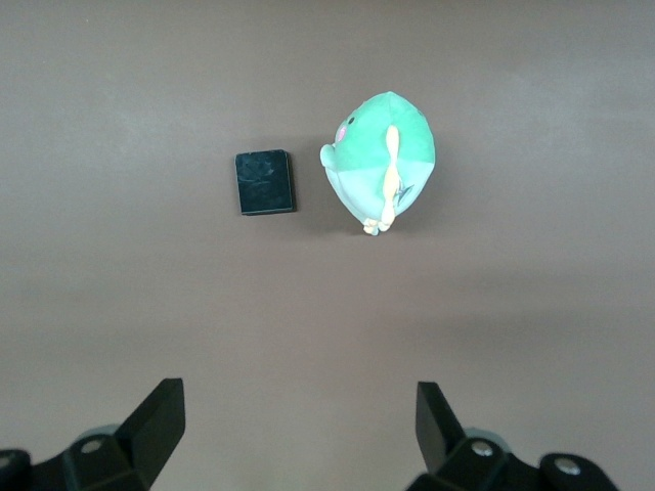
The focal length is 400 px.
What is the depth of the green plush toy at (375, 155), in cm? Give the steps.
True span ≈ 10.6 cm
Opposite edges: (341, 124), (418, 195)
Apparent span = √((418 - 341)² + (195 - 124)²) = 105 px
Depth = focal length · true span / apparent span = 400 · 10.6 / 105 = 40.4 cm
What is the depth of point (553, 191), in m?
0.56
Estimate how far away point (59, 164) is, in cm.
55.2
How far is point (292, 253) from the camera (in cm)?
57.1
